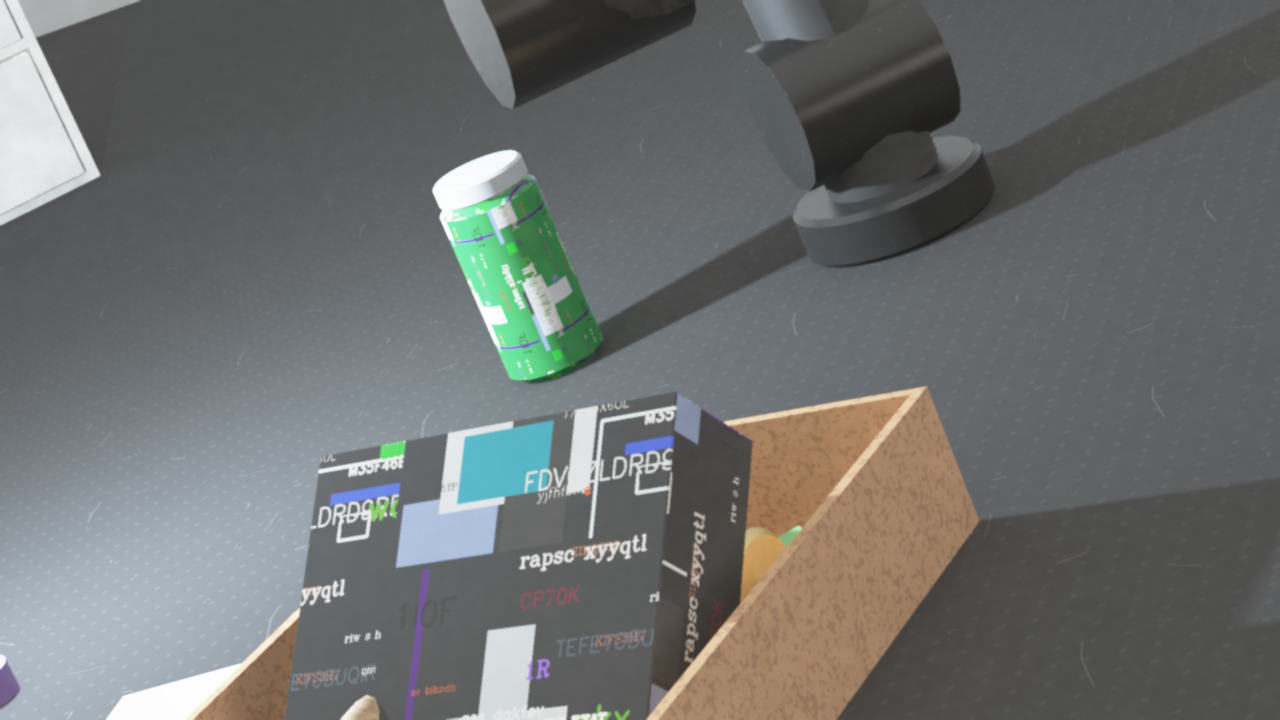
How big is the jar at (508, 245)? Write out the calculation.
Actual size ≈ 14.9 cm
Edge pixels: (472, 162), (564, 374)
Apparent size = √((564 − 472)² + (374 − 162)²) = 231 px
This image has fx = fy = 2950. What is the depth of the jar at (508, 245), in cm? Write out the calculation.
Depth = focal length × actual size / apparent size = 2950 × 14.9 / 231 = 190.3 cm
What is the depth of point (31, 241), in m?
3.023
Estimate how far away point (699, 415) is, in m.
1.326
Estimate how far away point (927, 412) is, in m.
1.419
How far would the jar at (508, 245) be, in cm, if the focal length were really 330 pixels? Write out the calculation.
Depth = focal length × actual size / apparent size = 330 × 14.9 / 231 = 21.3 cm
